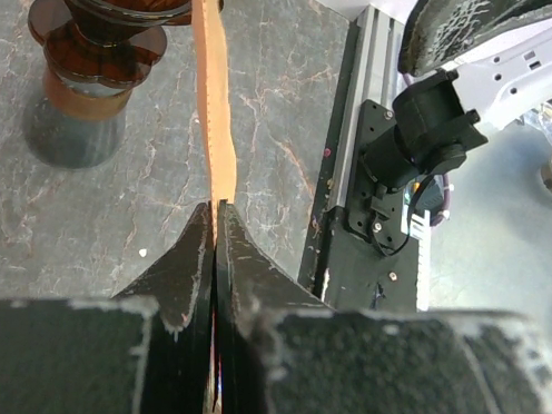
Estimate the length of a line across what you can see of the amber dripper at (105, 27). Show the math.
True size ~ 9.2 cm
Endpoints: (30, 25), (163, 30)
Size in pixels = sqrt((163 - 30)**2 + (30 - 25)**2) = 133 px
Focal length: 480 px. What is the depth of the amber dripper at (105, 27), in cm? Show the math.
Depth = focal length * true size / size in pixels = 480 * 9.2 / 133 = 33.2 cm
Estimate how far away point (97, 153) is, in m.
0.442
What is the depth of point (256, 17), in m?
0.635
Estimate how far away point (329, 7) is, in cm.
75.8
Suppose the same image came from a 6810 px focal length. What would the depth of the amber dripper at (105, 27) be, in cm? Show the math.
Depth = focal length * true size / size in pixels = 6810 * 9.2 / 133 = 471.1 cm
